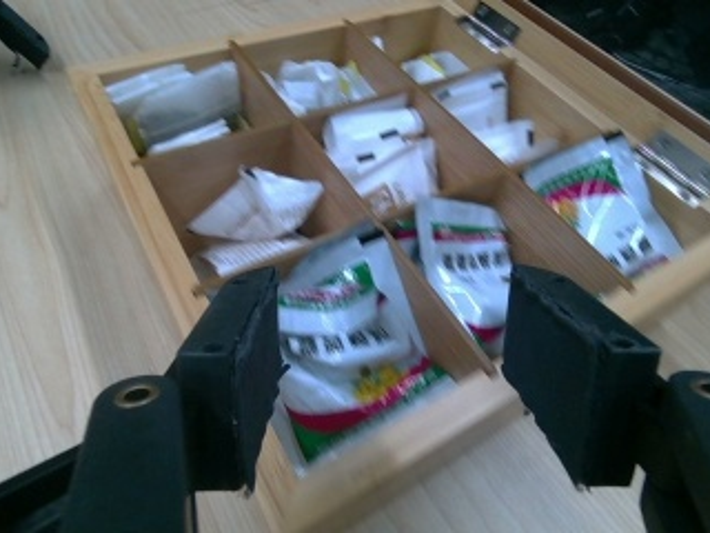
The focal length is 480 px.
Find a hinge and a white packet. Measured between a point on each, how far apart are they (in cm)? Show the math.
Hinge: at (675, 165), depth ≈ 22.6 cm
White packet: at (262, 207), depth ≈ 21.3 cm
Difference across the image ≈ 19.3 cm
Depth difference = 22.6 - 21.3 = 1.3 cm
Straight-line distance = √(difference across the image² + depth difference²) = √(19.3² + 1.3²) = 19.3 cm
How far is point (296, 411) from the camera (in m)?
0.161
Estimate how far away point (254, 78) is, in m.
0.239
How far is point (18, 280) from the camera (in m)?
0.241
